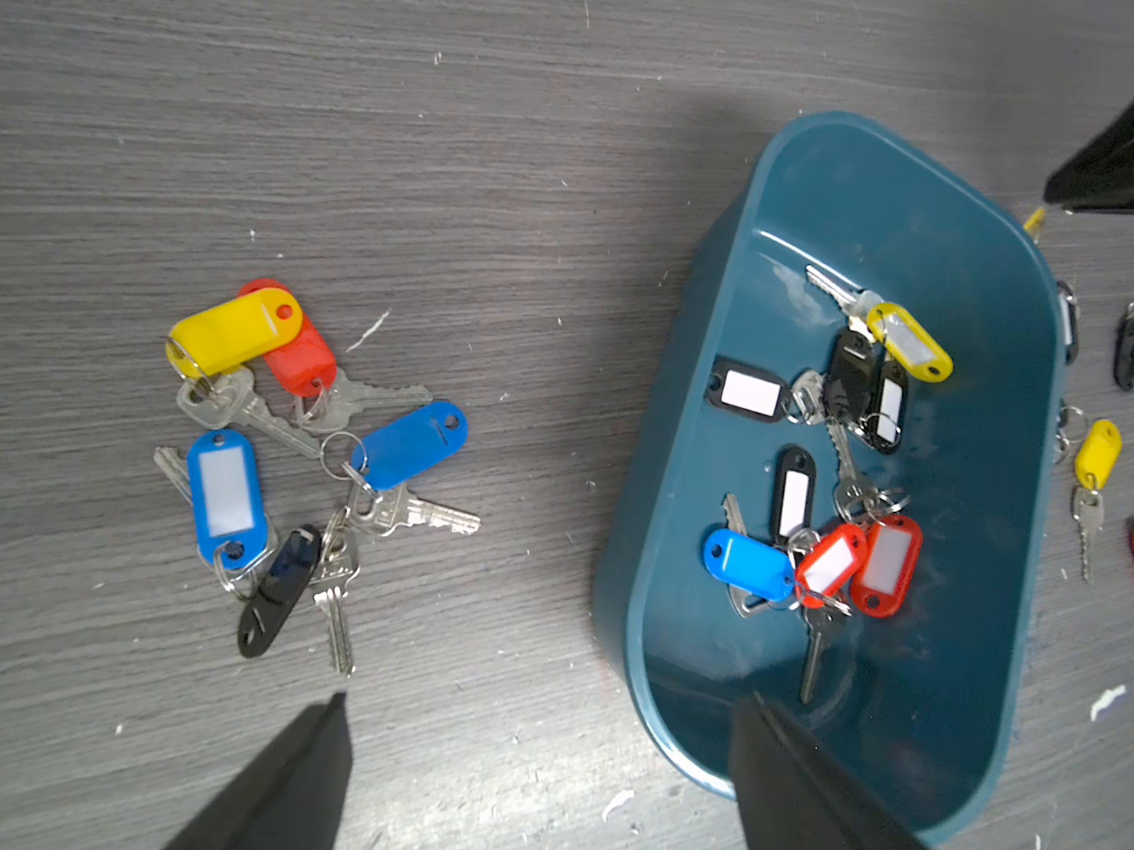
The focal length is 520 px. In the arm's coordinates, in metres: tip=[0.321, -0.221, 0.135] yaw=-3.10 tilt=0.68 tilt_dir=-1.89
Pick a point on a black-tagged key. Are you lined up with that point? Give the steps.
Black-tagged key: pixel (279, 590)
Going straight down, the gripper lands at: (449, 626)
Gap right in the picture: about -0.062 m
Gap up in the picture: about 0.017 m
Picture right, in the arm's axes = (cos(yaw), sin(yaw)) = (cos(-3.10), sin(-3.10)) = (-0.999, -0.042)
Picture up, in the arm's axes = (-sin(yaw), cos(yaw)) = (0.042, -0.999)
Move = gap right * picture right + gap up * picture up = -0.062 * (-0.999, -0.042) + 0.017 * (0.042, -0.999) = (0.063, -0.014) m
Target = tip + move = (0.321, -0.221) + (0.063, -0.014) = (0.384, -0.235) m
Distance to move = sqrt(0.063^2 + (-0.014)^2) = 0.065 m
Lined up (within 0.02 m)? 0.065 >= 0.02, so no
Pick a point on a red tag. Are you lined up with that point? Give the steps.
Red tag: pixel (883, 580)
Going straight down, the gripper lands at: (449, 626)
Gap right in the picture: about 0.204 m
Gap up in the picture: about 0.012 m
Picture right, in the arm's axes = (cos(yaw), sin(yaw)) = (cos(-3.10), sin(-3.10)) = (-0.999, -0.042)
Picture up, in the arm's axes = (-sin(yaw), cos(yaw)) = (0.042, -0.999)
Move = gap right * picture right + gap up * picture up = 0.204 * (-0.999, -0.042) + 0.012 * (0.042, -0.999) = (-0.203, -0.021) m
Target = tip + move = (0.321, -0.221) + (-0.203, -0.021) = (0.118, -0.242) m
Distance to move = sqrt((-0.203)^2 + (-0.021)^2) = 0.204 m
Lined up (within 0.02 m)? 0.204 >= 0.02, so no
